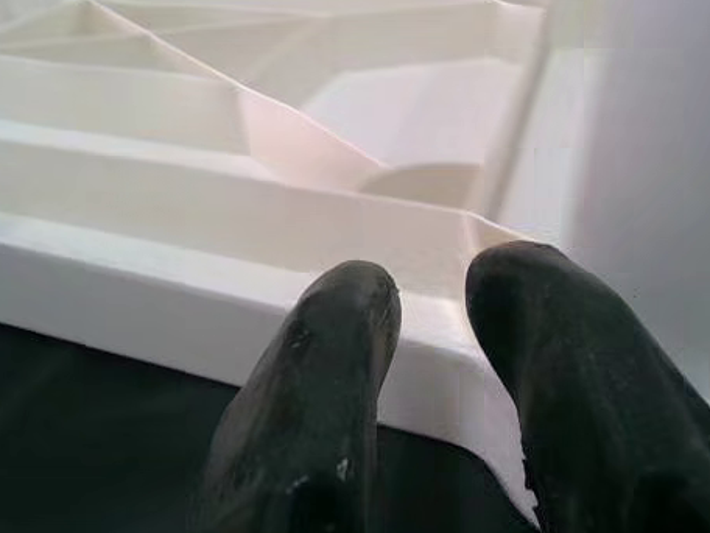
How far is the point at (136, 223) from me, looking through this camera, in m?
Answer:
Roughly 0.175 m.
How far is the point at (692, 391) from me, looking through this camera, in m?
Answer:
Roughly 0.065 m.
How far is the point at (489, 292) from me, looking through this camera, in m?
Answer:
Roughly 0.088 m.
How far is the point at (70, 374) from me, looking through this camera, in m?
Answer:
Roughly 0.185 m.
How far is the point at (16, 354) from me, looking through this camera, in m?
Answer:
Roughly 0.192 m.
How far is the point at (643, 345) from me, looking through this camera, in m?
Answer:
Roughly 0.068 m.
